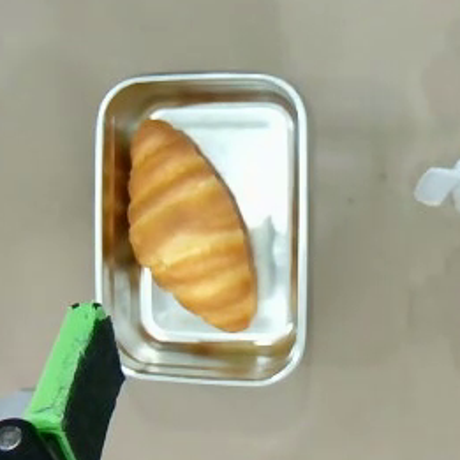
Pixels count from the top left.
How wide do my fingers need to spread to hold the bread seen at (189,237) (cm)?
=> 7.0 centimetres
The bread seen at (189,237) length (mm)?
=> 141 millimetres
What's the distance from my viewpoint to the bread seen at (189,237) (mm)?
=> 380 millimetres
